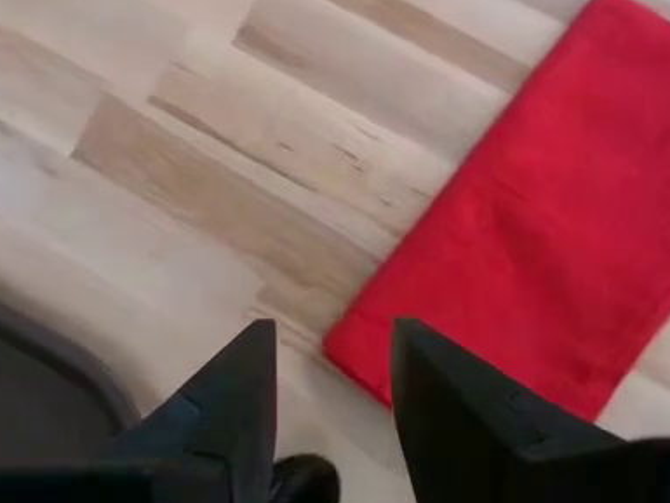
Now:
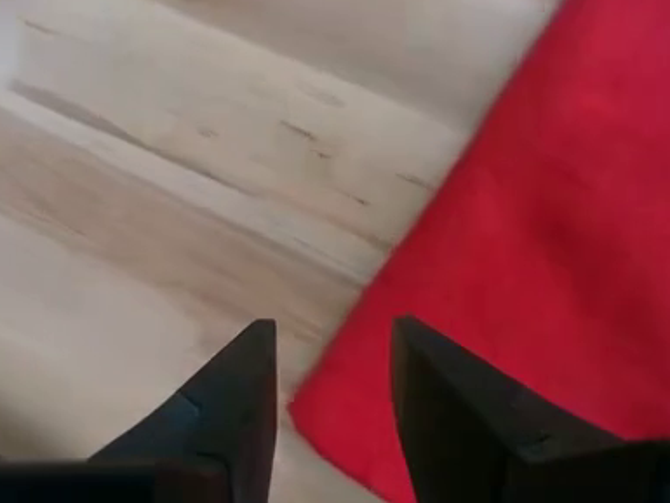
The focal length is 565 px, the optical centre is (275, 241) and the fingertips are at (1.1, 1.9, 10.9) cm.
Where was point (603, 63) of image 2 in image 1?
[541, 132]
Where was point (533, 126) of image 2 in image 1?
[498, 165]
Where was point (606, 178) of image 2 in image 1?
[542, 202]
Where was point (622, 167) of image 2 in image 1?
[551, 196]
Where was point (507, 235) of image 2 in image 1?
[479, 234]
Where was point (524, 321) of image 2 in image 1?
[487, 290]
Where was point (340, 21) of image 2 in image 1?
[381, 89]
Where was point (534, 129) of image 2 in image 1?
[498, 166]
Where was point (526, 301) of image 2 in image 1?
[488, 277]
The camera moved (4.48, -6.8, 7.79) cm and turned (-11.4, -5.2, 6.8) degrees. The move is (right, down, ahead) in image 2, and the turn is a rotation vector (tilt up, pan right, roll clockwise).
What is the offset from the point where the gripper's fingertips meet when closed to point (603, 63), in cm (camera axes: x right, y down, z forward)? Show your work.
Same point in image 1: (541, 132)
Lens distortion: small
Corrected for the turn = (541, 132) rotated by (11.4, 5.2, -6.8) degrees = (604, -39)
Disparity in y = -39 - 63 = -102 px
Pixels from centre = -39 - 241 = -280 px
Depth = (focal length * move down - pixels from centre * move ahead) / disparity = (565 * (-6.8) - (-280) * 7.79) / (-102) = (-3842 - (-2181.2)) / (-102) = -1660.8 / (-102) = 16.3 cm
Right of the camera = (x - centre x) * depth / focal length = (603 - 275) * 16.3 / 565 = 9.5 cm
Down from the camera = (y - centre y) * depth / focal length = (63 - 241) * 16.3 / 565 = -5.1 cm
Offset = (right, down, depth) - fingertips = (9.5, -5.1, 16.3) - (1.1, 1.9, 10.9) = (8.4, -7.0, 5.4) cm
If I closed now, would that point be between the fingertips? no
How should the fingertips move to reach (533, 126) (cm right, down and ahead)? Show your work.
Same point in image 1: (498, 165)
Lens distortion: small
Corrected for the turn = (498, 165) rotated by (11.4, 5.2, -6.8) degrees = (555, 8)
Disparity in y = 8 - 126 = -118 px
Pixels from centre = 8 - 241 = -233 px
Depth = (focal length * move down - pixels from centre * move ahead) / disparity = (565 * (-6.8) - (-233) * 7.79) / (-118) = (-3842 - (-1815.07)) / (-118) = -2026.93 / (-118) = 17.2 cm
Right of the camera = (x - centre x) * depth / focal length = (533 - 275) * 17.2 / 565 = 7.9 cm
Down from the camera = (y - centre y) * depth / focal length = (126 - 241) * 17.2 / 565 = -3.5 cm
Offset = (right, down, depth) - fingertips = (7.9, -3.5, 17.2) - (1.1, 1.9, 10.9) = (6.8, -5.4, 6.3) cm
If I closed now, would that point be between the fingertips? no
